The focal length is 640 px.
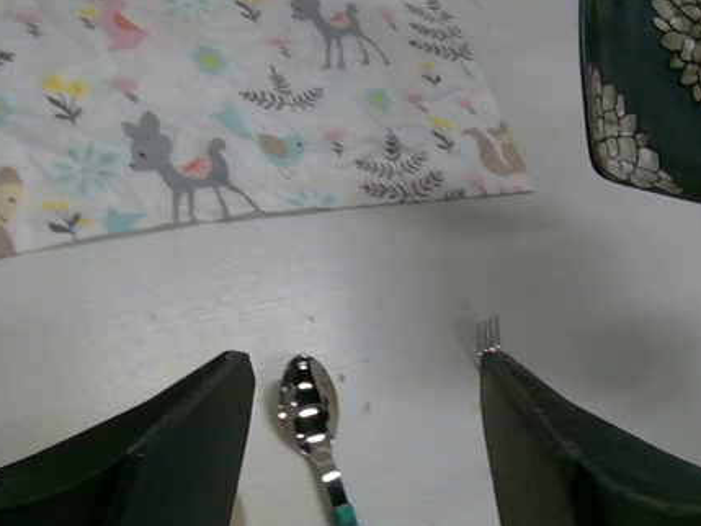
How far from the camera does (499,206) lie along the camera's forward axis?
22.65 inches

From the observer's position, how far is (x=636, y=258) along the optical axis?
24.41 inches

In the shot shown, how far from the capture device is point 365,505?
1.327 ft

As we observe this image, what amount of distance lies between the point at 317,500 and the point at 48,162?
0.28 metres

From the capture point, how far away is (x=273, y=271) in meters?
0.46

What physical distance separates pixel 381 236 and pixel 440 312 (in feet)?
0.25

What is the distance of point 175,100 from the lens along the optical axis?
0.49 metres

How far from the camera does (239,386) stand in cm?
14.3

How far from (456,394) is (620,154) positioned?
8.07 inches

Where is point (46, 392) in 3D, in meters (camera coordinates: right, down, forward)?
(-0.171, 0.074, 0.366)

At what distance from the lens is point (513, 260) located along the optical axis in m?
0.55

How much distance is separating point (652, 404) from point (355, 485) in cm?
29.4

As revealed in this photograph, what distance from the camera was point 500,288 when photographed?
1.747 ft

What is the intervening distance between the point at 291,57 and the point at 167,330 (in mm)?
270

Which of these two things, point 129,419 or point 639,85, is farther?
point 639,85

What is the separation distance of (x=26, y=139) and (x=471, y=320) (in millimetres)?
341

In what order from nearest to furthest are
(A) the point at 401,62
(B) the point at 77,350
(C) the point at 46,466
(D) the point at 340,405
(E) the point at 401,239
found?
(C) the point at 46,466
(B) the point at 77,350
(D) the point at 340,405
(E) the point at 401,239
(A) the point at 401,62

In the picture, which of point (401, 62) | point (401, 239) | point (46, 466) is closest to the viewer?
point (46, 466)

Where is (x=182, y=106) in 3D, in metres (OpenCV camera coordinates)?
(-0.125, -0.116, 0.489)

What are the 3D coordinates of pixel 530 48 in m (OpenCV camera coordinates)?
(0.200, -0.238, 0.709)

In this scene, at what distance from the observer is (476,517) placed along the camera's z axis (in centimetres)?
43.0

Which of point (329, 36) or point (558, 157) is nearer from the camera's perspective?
point (329, 36)

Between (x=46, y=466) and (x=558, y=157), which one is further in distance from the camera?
(x=558, y=157)
